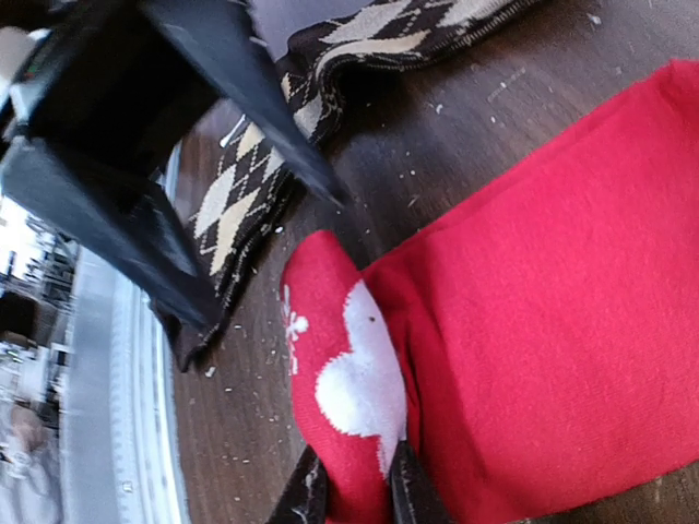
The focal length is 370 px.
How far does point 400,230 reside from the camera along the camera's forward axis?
0.125 meters

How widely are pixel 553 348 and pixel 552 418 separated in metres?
0.016

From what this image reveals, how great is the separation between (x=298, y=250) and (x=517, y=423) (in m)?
0.070

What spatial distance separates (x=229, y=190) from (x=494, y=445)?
0.596ft

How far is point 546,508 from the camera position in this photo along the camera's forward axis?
6.6 centimetres

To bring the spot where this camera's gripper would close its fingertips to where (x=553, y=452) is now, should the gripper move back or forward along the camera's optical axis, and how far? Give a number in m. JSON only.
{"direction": "back", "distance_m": 0.024}

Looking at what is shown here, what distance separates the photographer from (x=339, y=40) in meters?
0.166

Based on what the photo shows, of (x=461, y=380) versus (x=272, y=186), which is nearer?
(x=461, y=380)

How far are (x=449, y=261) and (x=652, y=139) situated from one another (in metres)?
0.067

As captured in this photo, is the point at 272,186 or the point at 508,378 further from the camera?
the point at 272,186

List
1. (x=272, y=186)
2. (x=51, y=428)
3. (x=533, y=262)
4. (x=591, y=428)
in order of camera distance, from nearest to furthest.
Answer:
(x=591, y=428), (x=533, y=262), (x=272, y=186), (x=51, y=428)

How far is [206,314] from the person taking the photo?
8.8cm

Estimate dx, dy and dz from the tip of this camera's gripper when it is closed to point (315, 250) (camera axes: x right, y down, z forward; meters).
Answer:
(-0.012, -0.057, 0.002)

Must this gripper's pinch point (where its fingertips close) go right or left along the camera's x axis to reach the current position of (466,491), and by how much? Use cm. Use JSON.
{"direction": "right", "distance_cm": 2.6}

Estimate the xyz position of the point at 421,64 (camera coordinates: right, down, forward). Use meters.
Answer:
(0.027, -0.079, 0.136)

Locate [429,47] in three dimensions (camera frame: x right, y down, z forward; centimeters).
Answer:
(3.0, -8.3, 12.8)

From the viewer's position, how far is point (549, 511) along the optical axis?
6.5 cm

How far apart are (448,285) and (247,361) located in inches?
4.08

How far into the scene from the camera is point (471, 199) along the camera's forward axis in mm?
106

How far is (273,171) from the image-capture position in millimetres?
174

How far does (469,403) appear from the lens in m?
0.085

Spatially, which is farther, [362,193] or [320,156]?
[362,193]

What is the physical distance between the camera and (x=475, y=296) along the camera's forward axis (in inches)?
3.72

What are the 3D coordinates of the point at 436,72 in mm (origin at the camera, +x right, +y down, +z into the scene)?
(33, -76, 135)

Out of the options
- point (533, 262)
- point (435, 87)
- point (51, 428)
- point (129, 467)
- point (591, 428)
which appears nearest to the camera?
point (591, 428)

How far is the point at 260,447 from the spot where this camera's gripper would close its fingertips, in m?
0.068

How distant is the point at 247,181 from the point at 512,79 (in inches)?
5.48
